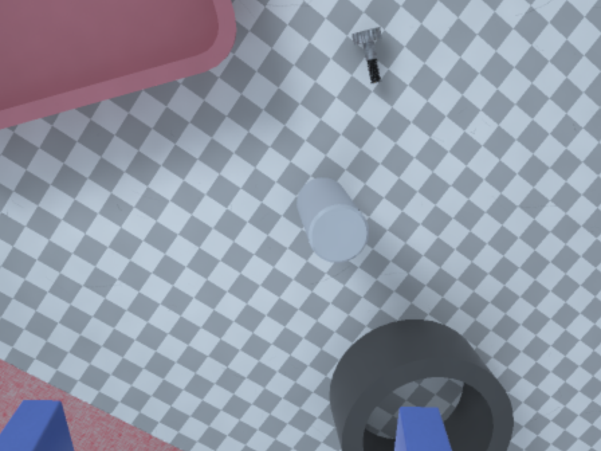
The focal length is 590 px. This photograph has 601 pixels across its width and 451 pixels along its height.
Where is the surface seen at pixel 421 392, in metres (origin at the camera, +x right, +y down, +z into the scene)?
(0.079, 0.108, 0.372)

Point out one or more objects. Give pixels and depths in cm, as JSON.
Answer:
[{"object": "cylinder", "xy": [332, 220], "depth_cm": 26.8}, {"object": "bolt", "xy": [369, 50], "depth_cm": 29.9}, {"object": "tray", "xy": [38, 28], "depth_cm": 28.8}]

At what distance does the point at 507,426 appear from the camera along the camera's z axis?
1.074ft

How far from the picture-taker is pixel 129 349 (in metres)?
0.343

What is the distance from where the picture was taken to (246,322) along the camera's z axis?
13.61 inches

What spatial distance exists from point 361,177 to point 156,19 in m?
0.132

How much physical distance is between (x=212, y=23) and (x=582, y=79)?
201mm

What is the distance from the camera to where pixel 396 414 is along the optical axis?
1.228 ft

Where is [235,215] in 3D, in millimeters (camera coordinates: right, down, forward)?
(-36, -5, 327)

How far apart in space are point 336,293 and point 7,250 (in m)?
0.184

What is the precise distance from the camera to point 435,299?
1.160ft

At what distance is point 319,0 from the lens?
0.984 feet

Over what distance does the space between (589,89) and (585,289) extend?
0.122m

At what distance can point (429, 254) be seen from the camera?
34.5 centimetres

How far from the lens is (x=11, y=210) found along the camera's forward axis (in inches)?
12.36
